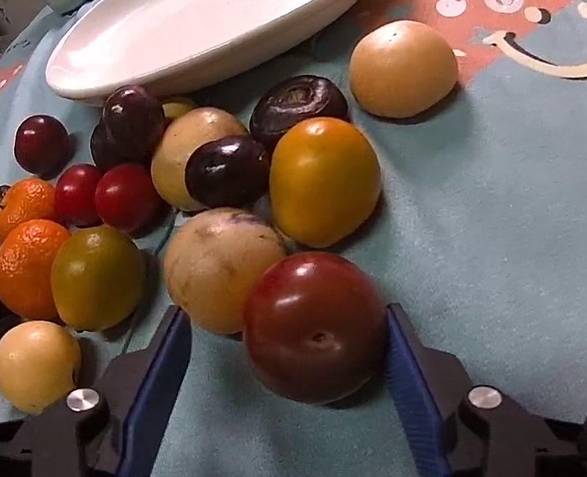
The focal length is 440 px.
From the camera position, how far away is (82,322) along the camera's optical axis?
0.492 ft

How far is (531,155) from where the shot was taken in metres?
0.136

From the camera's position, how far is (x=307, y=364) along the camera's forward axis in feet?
0.335

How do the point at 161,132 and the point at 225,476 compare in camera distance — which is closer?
the point at 225,476

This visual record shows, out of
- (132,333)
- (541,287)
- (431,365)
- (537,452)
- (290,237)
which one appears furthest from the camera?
(132,333)

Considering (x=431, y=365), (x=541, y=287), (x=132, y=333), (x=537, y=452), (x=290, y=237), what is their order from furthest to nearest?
(x=132, y=333)
(x=290, y=237)
(x=541, y=287)
(x=431, y=365)
(x=537, y=452)

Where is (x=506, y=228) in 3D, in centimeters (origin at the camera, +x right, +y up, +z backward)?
(6.7, 0.2, -12.7)

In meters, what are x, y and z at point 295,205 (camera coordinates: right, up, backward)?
(0.001, 0.010, -0.134)

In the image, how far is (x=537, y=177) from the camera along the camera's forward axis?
131 millimetres

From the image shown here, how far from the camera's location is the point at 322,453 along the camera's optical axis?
113 millimetres

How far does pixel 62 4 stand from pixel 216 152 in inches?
22.24

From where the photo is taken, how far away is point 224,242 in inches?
5.06

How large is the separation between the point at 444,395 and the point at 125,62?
0.303m

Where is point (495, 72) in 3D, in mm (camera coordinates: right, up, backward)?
(86, 69, -162)

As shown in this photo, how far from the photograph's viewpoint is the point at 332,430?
0.116 m

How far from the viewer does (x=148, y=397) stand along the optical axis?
8.3 cm

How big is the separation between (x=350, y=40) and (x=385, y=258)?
13.0 centimetres

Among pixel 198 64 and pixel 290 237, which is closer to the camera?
pixel 290 237

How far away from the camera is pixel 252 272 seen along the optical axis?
0.126 metres

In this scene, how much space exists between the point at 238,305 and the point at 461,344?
0.215ft

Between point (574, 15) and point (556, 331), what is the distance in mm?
156

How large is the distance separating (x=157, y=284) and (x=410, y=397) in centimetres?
11.8
